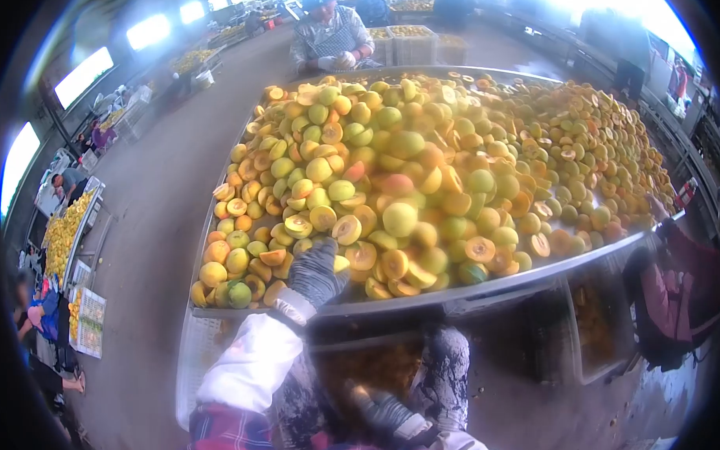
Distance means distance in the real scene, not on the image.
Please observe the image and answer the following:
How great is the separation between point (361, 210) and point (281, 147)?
298 millimetres

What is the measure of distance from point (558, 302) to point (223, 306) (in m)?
1.001

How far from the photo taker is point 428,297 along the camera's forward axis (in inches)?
17.06

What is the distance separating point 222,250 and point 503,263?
2.087 ft

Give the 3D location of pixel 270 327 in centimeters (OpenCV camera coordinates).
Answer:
(-12.8, 14.3, 30.4)

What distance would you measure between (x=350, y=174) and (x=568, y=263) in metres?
0.581

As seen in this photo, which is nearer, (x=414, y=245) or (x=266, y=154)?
(x=414, y=245)

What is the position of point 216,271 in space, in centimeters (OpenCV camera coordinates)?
(-32.6, 10.2, 47.1)

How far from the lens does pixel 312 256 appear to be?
390 millimetres

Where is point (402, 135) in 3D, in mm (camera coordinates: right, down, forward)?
(104, -221, 563)

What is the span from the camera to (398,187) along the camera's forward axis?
51.8 cm

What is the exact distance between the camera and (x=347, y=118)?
61.2cm

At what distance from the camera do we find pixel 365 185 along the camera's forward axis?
22.52 inches

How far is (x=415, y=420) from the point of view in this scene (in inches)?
12.30

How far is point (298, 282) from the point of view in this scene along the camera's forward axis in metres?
0.384

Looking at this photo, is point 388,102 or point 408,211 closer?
point 408,211

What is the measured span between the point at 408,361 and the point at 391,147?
0.584 meters

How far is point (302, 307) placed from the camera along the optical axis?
350mm

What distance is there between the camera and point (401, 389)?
57.3 cm

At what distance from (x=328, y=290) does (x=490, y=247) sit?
1.045 feet
